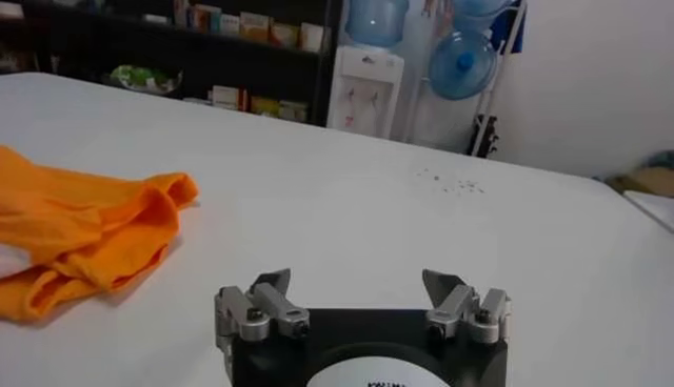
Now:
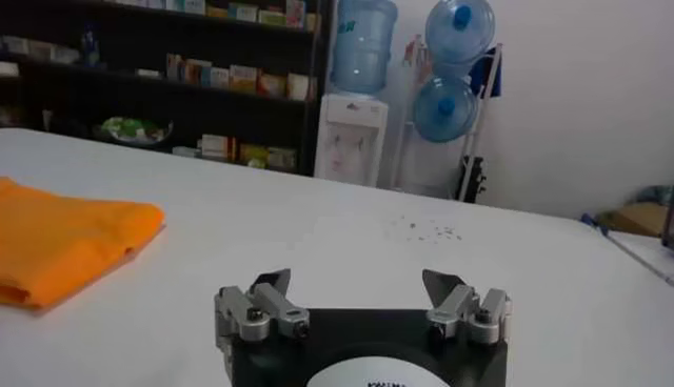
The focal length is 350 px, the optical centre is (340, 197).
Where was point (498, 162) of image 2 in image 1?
[511, 121]
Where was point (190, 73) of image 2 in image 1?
[199, 19]
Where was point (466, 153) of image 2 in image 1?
[480, 111]
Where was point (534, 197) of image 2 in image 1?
[545, 158]
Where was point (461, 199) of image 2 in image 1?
[473, 158]
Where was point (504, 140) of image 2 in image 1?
[520, 99]
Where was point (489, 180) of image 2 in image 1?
[501, 140]
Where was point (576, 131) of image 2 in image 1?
[595, 92]
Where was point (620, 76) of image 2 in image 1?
[650, 32]
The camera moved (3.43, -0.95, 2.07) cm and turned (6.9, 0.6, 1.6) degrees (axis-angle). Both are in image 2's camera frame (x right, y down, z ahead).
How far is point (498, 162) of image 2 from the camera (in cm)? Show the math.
Match in image 1: (511, 121)
Lens distortion: small
Corrected for the turn = (511, 121) rotated by (-6.9, -0.6, -1.6) degrees = (502, 160)
Shift in x = 502 - 498 = 4 px, too small to triangulate
Depth ≈ 187.5 cm
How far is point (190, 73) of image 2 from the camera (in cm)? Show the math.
Match in image 1: (199, 19)
Lens distortion: small
Corrected for the turn = (199, 19) rotated by (-6.9, -0.6, -1.6) degrees = (198, 72)
Shift in x = 198 - 190 = 8 px, too small to triangulate
Depth ≈ 181.6 cm
